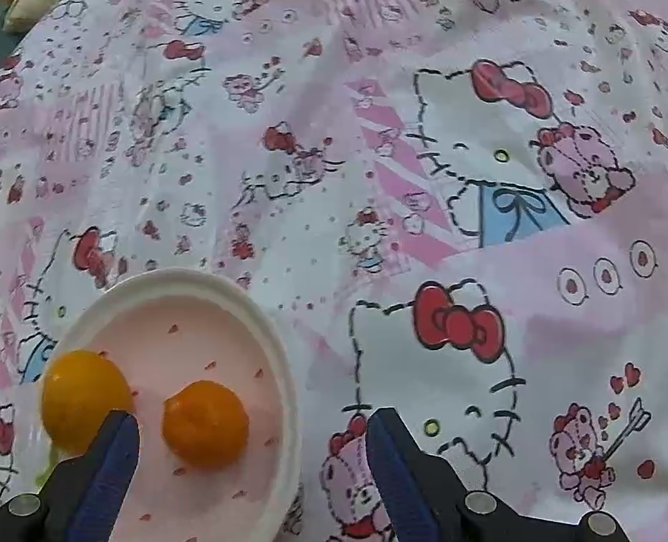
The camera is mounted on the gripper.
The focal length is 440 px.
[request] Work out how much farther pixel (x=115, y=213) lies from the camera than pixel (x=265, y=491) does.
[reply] ~12.7 cm
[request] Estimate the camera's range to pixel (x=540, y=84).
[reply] ~23.8 cm
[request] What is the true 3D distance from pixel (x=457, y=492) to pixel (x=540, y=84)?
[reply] ~24.8 cm
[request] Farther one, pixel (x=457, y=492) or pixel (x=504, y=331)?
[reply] Pixel (x=504, y=331)
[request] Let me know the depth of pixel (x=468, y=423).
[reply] ~17.1 cm
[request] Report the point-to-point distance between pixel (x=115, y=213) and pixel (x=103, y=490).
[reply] ~28.3 cm
